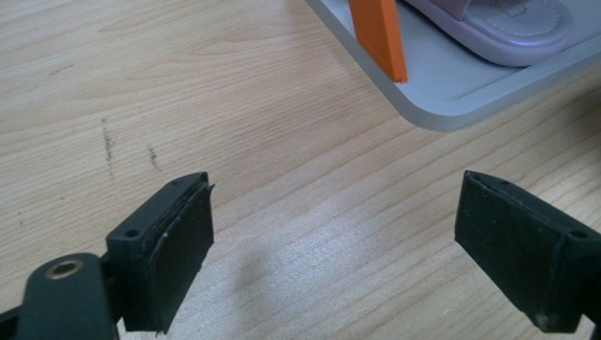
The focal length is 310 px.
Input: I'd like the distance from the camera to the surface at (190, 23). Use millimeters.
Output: Approximately 203 millimeters.
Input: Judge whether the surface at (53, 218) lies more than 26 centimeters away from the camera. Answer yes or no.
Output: No.
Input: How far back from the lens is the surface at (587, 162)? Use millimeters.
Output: Approximately 139 millimeters.
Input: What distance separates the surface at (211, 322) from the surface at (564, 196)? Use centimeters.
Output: Approximately 15.6 centimeters.
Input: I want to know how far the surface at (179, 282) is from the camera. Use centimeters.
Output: Approximately 7.3 centimeters.
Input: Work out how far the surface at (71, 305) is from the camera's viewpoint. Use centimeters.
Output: Approximately 5.0 centimeters.
